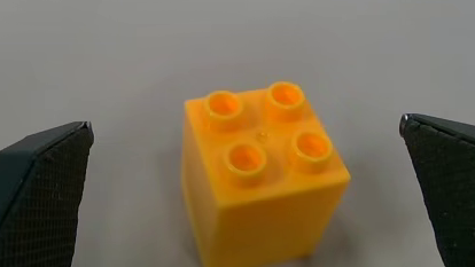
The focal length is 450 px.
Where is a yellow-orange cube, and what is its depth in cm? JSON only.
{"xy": [264, 172], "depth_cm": 9.9}
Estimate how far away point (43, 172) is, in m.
0.074
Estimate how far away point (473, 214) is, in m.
0.075
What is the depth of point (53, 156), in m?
0.079
